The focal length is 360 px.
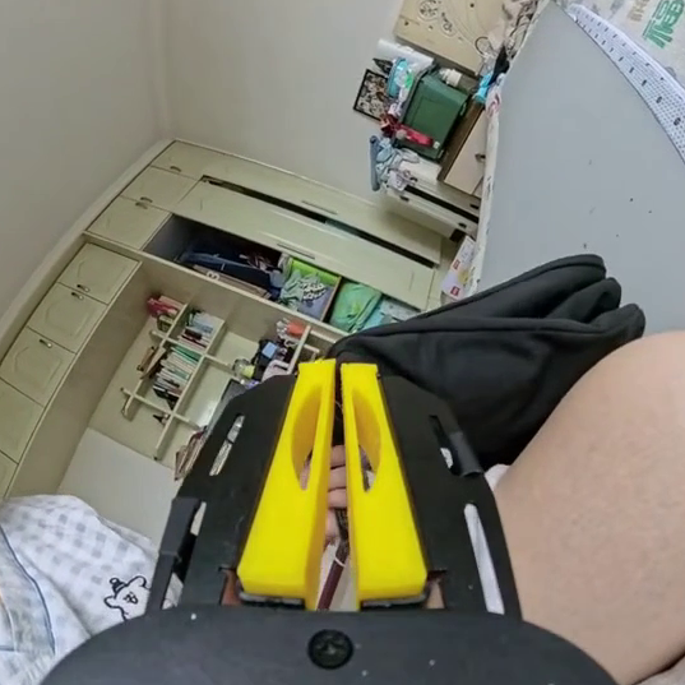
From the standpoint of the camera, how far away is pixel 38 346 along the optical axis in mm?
1810

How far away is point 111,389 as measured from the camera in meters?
2.326

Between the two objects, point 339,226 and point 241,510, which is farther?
point 339,226

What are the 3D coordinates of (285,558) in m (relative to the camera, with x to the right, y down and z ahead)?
(-0.011, 0.040, 0.059)

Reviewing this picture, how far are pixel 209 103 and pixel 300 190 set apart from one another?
3.380ft

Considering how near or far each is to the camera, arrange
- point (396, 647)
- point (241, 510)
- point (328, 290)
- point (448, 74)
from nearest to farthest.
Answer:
point (396, 647), point (241, 510), point (448, 74), point (328, 290)

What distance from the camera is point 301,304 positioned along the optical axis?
91.83 inches

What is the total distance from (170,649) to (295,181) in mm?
2995

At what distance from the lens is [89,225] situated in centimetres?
218.0

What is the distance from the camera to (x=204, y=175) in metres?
2.584

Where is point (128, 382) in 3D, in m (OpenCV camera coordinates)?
(-1.570, 0.264, 2.364)

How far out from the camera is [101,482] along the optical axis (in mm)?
2053

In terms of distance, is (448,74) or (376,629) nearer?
(376,629)

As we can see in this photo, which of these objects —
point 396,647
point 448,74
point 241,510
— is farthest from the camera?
point 448,74

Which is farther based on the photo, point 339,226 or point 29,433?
point 339,226

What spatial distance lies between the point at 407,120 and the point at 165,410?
2.331 m

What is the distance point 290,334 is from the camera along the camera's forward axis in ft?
7.529

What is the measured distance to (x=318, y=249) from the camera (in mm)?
2476

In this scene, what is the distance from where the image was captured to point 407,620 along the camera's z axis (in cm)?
4.4

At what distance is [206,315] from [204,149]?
145.5 centimetres

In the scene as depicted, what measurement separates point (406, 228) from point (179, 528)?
111.36 inches

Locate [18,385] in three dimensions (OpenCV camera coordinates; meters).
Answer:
(-1.991, 0.219, 1.673)

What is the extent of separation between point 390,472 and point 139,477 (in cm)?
263.8
